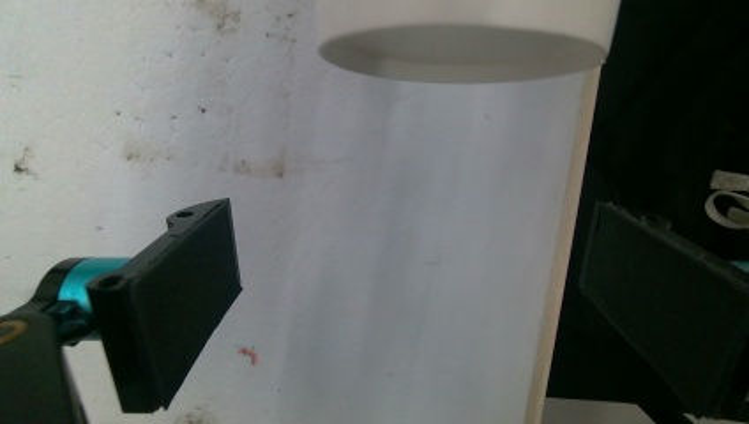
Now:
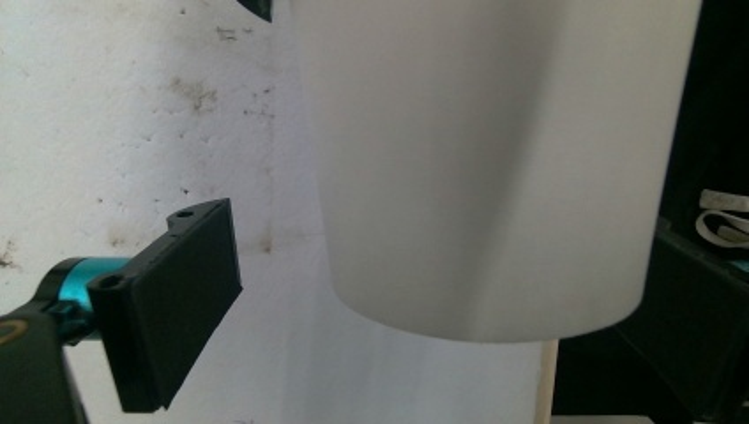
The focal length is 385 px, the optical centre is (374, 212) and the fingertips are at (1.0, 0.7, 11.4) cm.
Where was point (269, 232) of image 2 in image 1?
[283, 157]
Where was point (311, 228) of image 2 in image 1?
[326, 156]
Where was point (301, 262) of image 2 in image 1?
[313, 189]
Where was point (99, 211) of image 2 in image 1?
[117, 124]
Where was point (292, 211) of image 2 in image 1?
[307, 137]
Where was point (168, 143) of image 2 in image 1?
[189, 61]
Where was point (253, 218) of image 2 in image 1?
[268, 141]
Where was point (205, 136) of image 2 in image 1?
[226, 57]
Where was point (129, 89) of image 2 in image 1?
[154, 3]
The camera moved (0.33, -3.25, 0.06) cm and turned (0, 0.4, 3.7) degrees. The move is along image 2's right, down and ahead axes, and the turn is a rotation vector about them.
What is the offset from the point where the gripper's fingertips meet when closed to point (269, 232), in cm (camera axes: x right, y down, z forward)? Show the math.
In image 1: (283, 157)
Lens distortion: small
Corrected for the turn = (283, 157) rotated by (0, -0.4, -3.7) degrees = (277, 163)
Shift in y = 163 - 232 = -69 px
Pixels from centre = 163 - 212 = -49 px
Depth = (focal length * move down - pixels from centre * move ahead) / shift = (385 * (-3.25) - (-49) * 0.06) / (-69) = (-1251.25 - (-2.94)) / (-69) = -1248.31 / (-69) = 18.1 cm
Right of the camera = (x - centre x) * depth / focal length = (269 - 374) * 18.1 / 385 = -4.9 cm
Down from the camera = (y - centre y) * depth / focal length = (232 - 212) * 18.1 / 385 = 0.9 cm
Offset = (right, down, depth) - fingertips = (-4.9, 0.9, 18.1) - (1.0, 0.7, 11.4) = (-5.9, 0.2, 6.7) cm
Is that point where the fingertips would close? no
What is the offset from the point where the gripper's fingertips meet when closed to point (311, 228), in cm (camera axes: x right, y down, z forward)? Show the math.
In image 1: (326, 156)
Lens distortion: small
Corrected for the turn = (326, 156) rotated by (0, -0.4, -3.7) degrees = (320, 159)
Shift in y = 159 - 228 = -69 px
Pixels from centre = 159 - 212 = -53 px
Depth = (focal length * move down - pixels from centre * move ahead) / shift = (385 * (-3.25) - (-53) * 0.06) / (-69) = (-1251.25 - (-3.18)) / (-69) = -1248.07 / (-69) = 18.1 cm
Right of the camera = (x - centre x) * depth / focal length = (311 - 374) * 18.1 / 385 = -3.0 cm
Down from the camera = (y - centre y) * depth / focal length = (228 - 212) * 18.1 / 385 = 0.8 cm
Offset = (right, down, depth) - fingertips = (-3.0, 0.8, 18.1) - (1.0, 0.7, 11.4) = (-4.0, 0.1, 6.7) cm
Is that point where the fingertips would close? no
